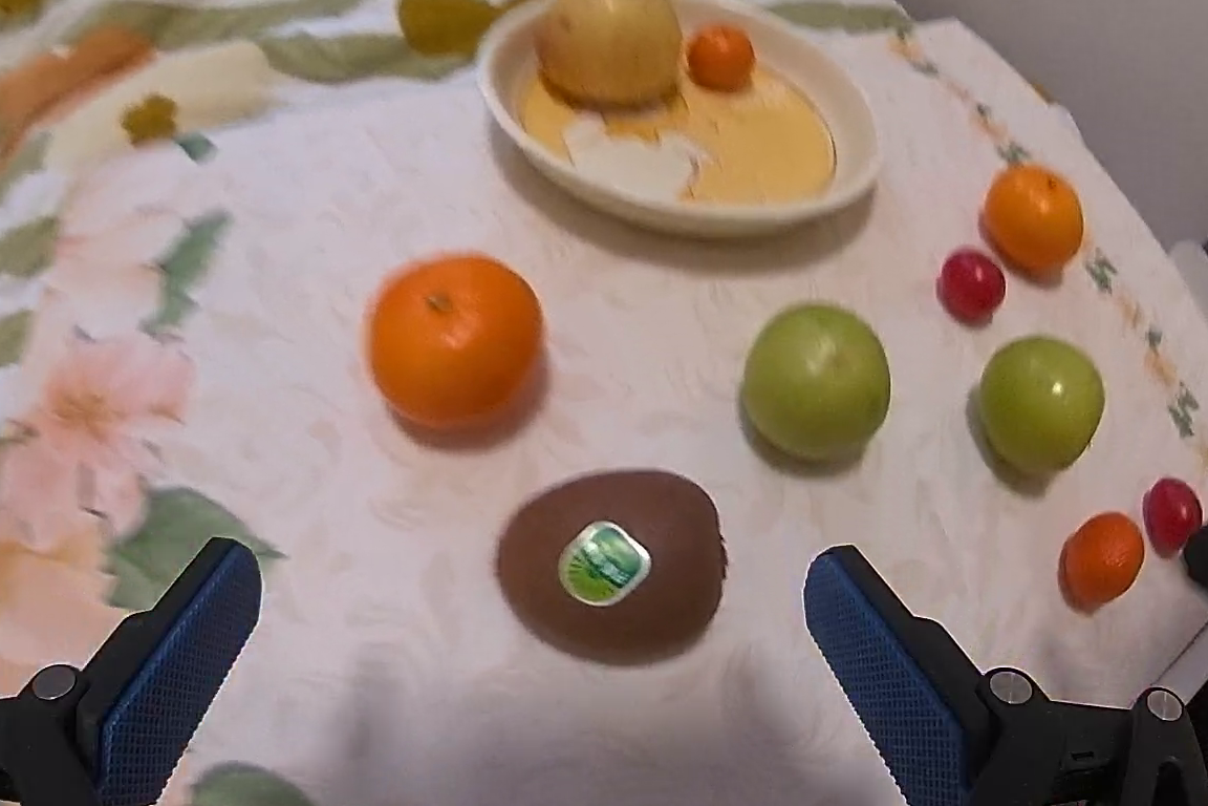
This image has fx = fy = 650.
1. Real-world size check: the big orange at (455, 337) or the small red fruit at (970, 288), which is smaller?
The small red fruit
2. Picture-wise, is the small red fruit at (970, 288) up or down from the yellowish round fruit at (613, 40)?
Down
3. left or right: which way does the small red fruit at (970, 288) go to reach the big orange at (455, 337)?
Left
4. Taking the yellowish round fruit at (613, 40) as reference, does the small red fruit at (970, 288) lie to the right or left of it in the picture?
Right
5. The direction from the big orange at (455, 337) to the yellowish round fruit at (613, 40) in the image: down or up?
Up
